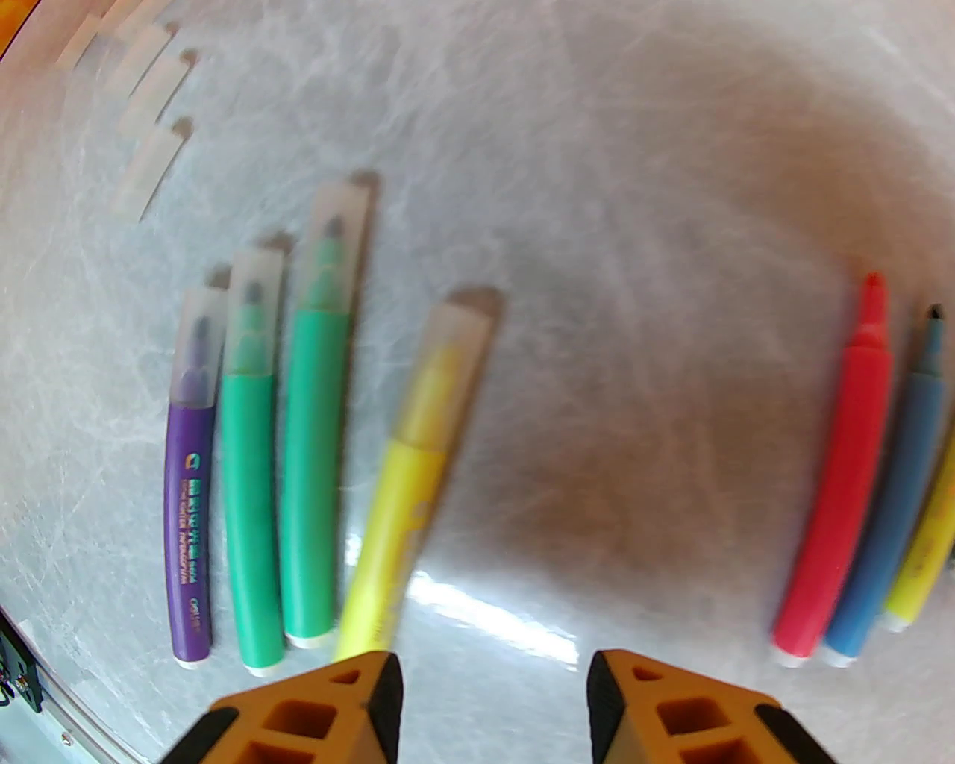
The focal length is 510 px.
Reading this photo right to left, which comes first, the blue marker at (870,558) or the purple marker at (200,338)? the blue marker
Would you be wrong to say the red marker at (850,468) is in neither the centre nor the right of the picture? yes
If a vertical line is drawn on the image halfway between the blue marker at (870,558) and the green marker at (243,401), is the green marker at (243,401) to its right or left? left
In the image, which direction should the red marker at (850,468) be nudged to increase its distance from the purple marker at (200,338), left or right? right
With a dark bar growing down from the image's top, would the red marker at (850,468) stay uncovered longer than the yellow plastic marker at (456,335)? yes
